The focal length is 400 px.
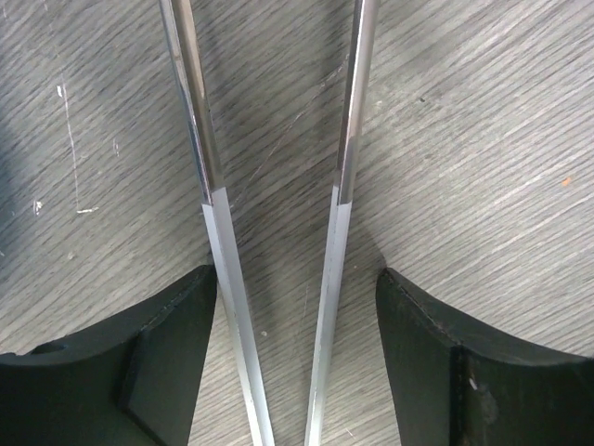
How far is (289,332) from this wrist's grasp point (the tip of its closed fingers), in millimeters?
25

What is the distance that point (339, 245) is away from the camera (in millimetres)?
145

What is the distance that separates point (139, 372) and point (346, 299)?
0.088m

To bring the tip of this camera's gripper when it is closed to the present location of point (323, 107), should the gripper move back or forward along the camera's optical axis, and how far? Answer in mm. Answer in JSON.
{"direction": "back", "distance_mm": 19}

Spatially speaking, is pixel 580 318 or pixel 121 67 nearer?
pixel 121 67

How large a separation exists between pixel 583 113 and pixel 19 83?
0.600 feet

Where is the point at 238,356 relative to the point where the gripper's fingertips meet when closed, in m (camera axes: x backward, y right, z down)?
(-0.012, -0.022, 0.034)

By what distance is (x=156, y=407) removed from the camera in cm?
9.0

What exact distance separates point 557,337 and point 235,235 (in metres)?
0.131

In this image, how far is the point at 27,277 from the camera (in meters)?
0.154

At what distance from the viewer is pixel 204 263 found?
15.0 cm

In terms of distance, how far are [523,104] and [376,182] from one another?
53 mm

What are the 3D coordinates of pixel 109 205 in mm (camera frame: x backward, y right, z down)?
(-144, -67, -6)

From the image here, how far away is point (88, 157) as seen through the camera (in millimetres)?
138

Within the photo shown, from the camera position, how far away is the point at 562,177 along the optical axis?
0.441 feet

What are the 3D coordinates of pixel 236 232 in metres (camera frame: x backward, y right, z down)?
(-0.145, -0.022, 0.004)

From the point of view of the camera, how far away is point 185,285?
12.1cm

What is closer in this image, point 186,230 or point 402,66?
point 402,66

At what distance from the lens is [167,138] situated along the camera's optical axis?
135 millimetres

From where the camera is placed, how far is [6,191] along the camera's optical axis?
0.470 ft

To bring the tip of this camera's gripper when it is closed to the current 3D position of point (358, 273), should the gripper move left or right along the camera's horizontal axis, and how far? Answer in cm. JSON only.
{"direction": "right", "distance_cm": 2.4}

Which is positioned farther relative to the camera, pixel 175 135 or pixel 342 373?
pixel 342 373

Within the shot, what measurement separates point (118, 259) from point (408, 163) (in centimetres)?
11.1

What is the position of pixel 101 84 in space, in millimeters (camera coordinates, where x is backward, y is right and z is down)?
(-130, -63, -45)

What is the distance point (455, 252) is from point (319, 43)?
8.5 cm
